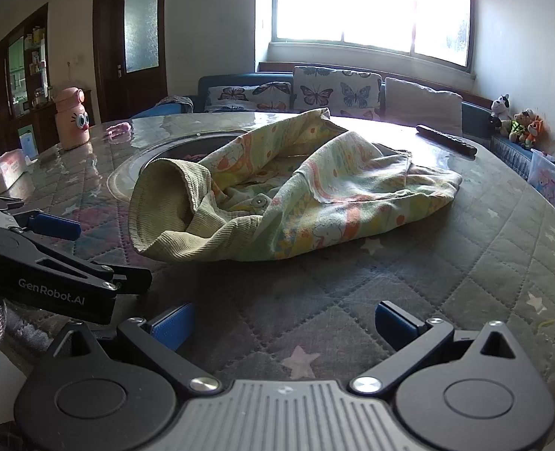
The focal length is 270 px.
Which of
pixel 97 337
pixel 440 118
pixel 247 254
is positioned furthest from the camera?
pixel 440 118

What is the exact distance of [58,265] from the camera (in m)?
0.097

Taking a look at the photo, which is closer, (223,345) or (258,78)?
(223,345)

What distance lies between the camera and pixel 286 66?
75.60 inches

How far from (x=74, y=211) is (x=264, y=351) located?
280mm

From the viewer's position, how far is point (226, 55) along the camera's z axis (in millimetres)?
1812

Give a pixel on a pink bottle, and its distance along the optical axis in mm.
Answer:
(73,118), 479 mm

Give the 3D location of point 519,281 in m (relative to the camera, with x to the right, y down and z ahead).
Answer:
(0.214, 0.048, 0.172)

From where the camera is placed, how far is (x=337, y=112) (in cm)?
166.8

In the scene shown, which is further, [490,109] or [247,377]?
[490,109]

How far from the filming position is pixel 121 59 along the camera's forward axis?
84.12 inches

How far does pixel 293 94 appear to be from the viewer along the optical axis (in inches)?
68.02

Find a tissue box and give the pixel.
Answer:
(5,172)

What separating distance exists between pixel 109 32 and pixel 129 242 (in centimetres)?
304.6

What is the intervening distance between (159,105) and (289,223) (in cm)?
178.4

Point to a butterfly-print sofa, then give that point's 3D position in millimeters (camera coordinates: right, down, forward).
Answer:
[322, 90], at (291, -888, 1651)

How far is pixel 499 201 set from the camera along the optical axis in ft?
0.987

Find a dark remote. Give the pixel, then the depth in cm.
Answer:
[446,140], 51.8 cm

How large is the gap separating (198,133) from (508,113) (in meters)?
2.202

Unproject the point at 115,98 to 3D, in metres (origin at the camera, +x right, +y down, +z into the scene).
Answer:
(-1.690, -1.337, 2.320)

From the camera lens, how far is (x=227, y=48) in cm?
178.3
